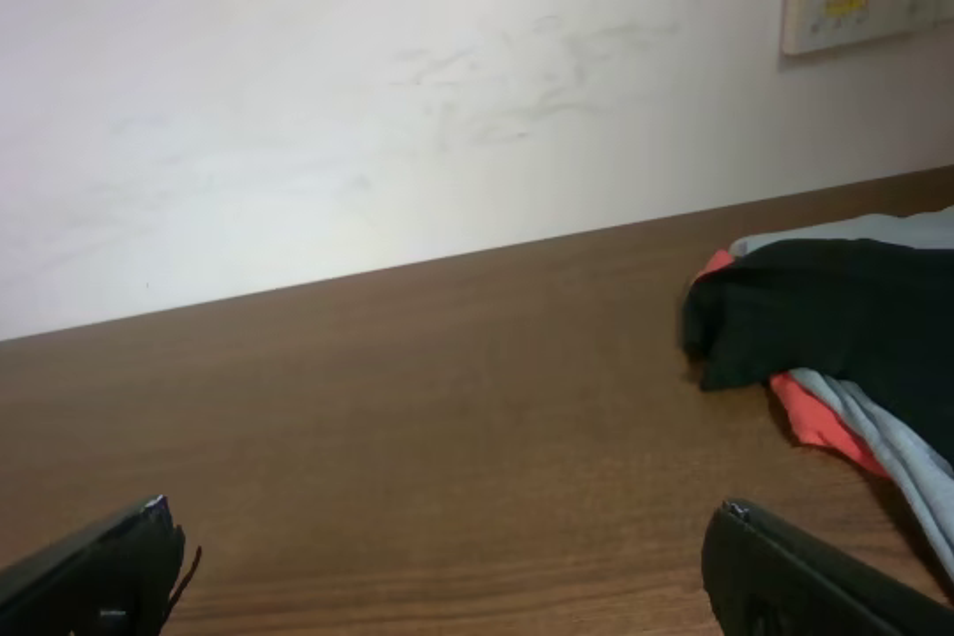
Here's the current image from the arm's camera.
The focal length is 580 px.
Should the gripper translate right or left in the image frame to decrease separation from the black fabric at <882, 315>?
right
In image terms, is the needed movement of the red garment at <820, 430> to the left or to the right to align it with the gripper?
left
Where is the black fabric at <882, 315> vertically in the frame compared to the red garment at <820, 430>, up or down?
up
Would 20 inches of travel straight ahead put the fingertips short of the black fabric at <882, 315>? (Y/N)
N
